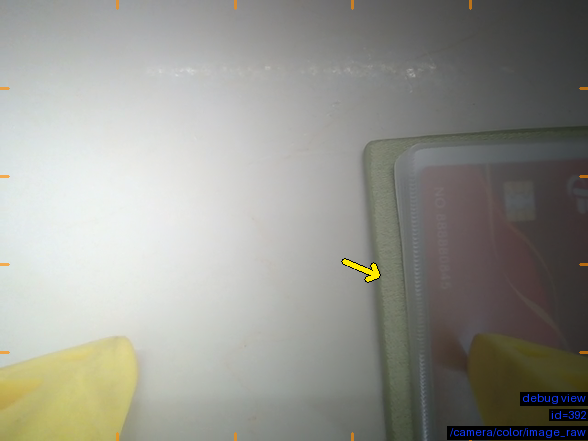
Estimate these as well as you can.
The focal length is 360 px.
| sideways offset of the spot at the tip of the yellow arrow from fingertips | 2.2 centimeters right |
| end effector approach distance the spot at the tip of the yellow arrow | 1.9 centimeters |
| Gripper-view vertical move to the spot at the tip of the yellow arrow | up |
